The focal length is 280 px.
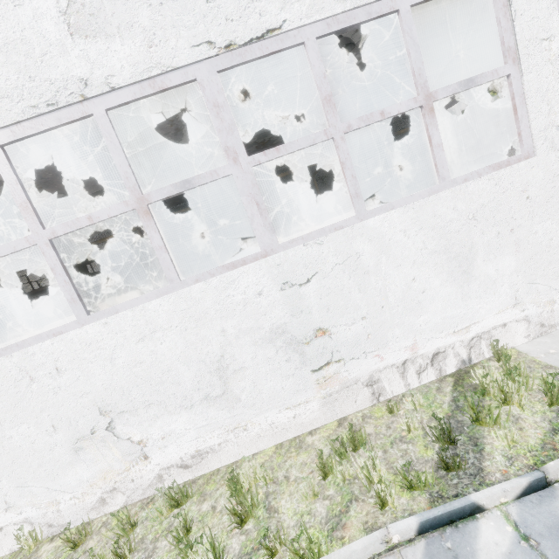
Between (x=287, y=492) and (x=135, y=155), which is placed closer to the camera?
(x=287, y=492)

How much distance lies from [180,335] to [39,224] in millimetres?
2212

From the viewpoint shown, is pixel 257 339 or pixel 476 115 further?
pixel 476 115

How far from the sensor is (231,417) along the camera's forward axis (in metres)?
4.10

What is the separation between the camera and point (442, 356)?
4.31 metres

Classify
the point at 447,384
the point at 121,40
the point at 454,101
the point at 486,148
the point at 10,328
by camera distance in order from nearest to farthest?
the point at 121,40, the point at 447,384, the point at 10,328, the point at 454,101, the point at 486,148

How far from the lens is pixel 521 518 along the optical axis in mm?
2414

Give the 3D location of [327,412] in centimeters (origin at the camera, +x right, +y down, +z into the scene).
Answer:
(74, 203, 425)

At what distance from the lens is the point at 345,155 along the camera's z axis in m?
3.74

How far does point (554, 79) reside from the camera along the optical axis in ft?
12.6

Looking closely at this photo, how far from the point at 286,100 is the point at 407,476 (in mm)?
10896

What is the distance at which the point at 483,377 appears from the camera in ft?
12.0

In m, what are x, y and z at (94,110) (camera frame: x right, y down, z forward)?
(-2.21, -2.03, 3.35)

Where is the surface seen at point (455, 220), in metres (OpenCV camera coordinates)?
(2.52, -0.84, 4.00)

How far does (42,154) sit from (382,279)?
9.26 meters

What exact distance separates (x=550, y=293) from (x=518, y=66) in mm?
3307

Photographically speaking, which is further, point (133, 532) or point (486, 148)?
point (486, 148)

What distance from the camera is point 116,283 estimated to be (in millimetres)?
17234

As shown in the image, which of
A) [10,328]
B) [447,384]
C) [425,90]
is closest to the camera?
[425,90]

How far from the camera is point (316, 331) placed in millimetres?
4031

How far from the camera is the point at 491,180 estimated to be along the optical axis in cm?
396

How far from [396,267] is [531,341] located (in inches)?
101

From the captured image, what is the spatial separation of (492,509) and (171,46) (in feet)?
19.2
